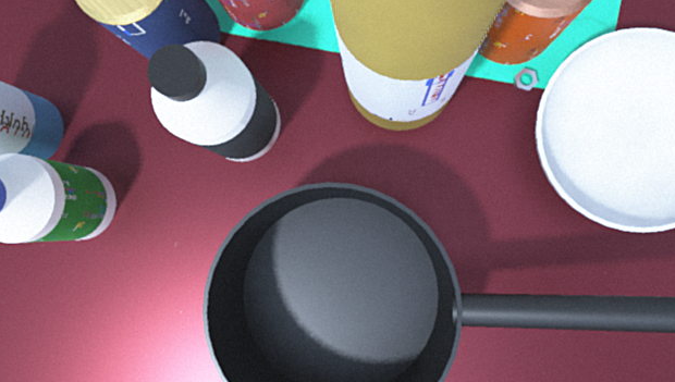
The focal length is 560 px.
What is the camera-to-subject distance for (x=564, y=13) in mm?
348

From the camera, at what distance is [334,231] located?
17.93 inches

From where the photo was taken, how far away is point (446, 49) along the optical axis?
0.838 ft

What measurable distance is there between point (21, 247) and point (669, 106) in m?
0.543

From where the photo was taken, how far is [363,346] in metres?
0.448

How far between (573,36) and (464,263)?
20.3 cm

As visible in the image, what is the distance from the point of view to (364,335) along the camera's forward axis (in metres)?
0.448

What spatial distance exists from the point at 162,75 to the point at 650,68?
360mm

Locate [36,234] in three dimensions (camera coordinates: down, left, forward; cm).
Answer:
(3.0, 20.7, 38.5)

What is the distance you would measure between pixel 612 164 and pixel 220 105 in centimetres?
30.6

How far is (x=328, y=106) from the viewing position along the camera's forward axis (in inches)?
18.36

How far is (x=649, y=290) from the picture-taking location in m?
0.439

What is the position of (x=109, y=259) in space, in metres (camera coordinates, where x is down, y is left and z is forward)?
(0.058, 0.193, 0.471)

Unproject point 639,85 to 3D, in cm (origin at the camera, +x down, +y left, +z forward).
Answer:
(-8.3, -23.7, 44.1)

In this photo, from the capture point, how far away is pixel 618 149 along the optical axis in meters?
0.441

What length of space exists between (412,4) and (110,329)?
1.256ft

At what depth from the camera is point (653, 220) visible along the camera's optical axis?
0.412m
